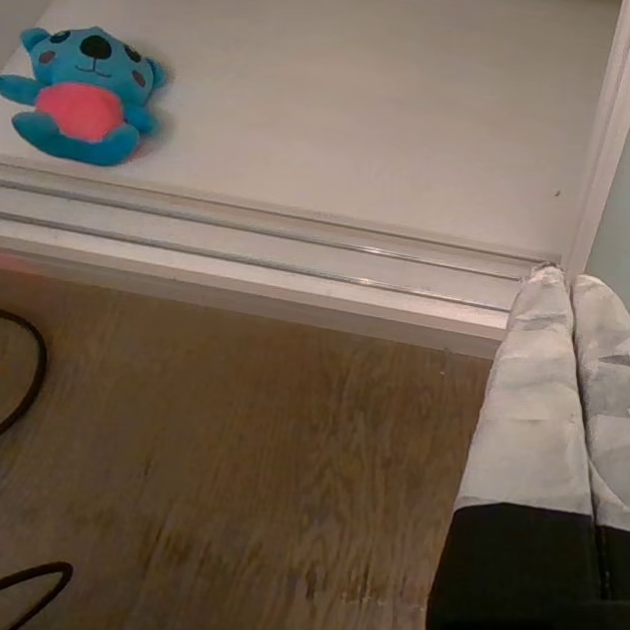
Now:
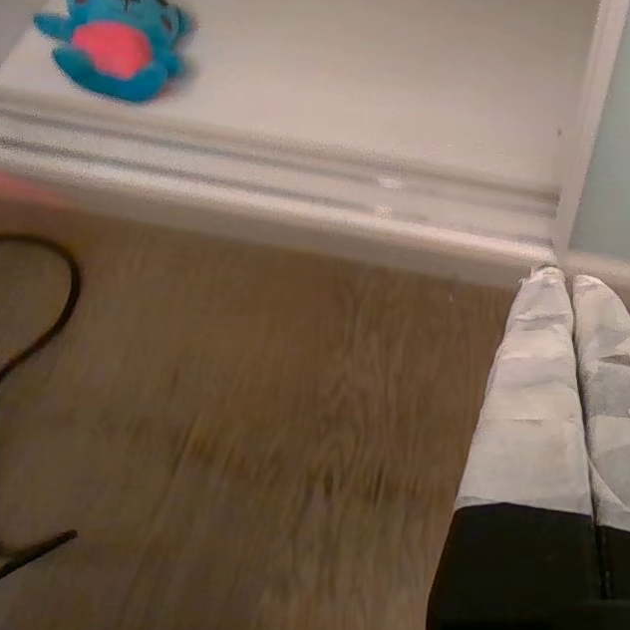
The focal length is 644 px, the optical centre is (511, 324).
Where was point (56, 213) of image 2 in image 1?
[23, 281]
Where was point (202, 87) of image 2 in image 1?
[177, 148]
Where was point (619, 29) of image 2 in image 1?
[622, 129]
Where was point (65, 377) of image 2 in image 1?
[30, 465]
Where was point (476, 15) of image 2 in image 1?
[469, 64]
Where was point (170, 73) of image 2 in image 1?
[142, 133]
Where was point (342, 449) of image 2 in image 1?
[326, 543]
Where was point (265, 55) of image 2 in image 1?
[245, 111]
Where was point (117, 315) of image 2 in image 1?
[86, 394]
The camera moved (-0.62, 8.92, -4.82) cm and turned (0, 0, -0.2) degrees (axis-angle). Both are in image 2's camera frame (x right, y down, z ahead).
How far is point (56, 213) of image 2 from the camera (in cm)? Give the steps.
In image 1: (23, 281)
Lens distortion: too large to triangulate
Depth by eye ≈ 81.8 cm
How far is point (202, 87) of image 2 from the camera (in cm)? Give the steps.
In image 1: (177, 148)
Lens distortion: small
Corrected for the turn = (177, 148) rotated by (0, 0, 0.2) degrees = (178, 147)
Shift in y = 147 − 87 = 60 px
Pixels from centre = 147 − 324 = -177 px
Depth = (focal length × move down − pixels from centre × move ahead) / shift = (644 × 8.92 − (-177) × (-4.82)) / 60 = (5744.48 − 853.14) / 60 = 4891.34 / 60 = 81.5 cm
